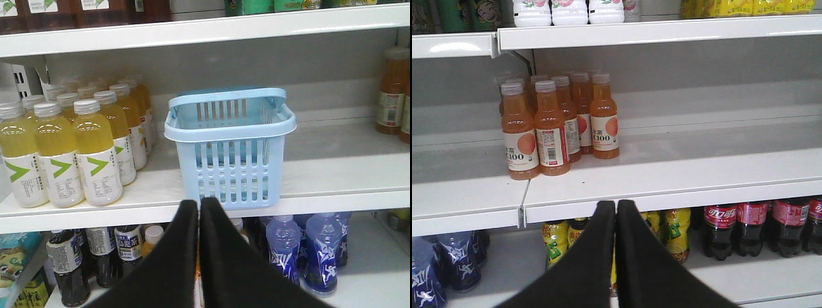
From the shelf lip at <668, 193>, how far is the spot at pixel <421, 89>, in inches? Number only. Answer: 26.4
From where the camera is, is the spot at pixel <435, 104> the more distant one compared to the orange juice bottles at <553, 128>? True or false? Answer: True.
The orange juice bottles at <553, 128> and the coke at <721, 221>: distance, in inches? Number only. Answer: 18.7
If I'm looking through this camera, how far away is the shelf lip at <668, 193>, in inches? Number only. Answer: 23.6
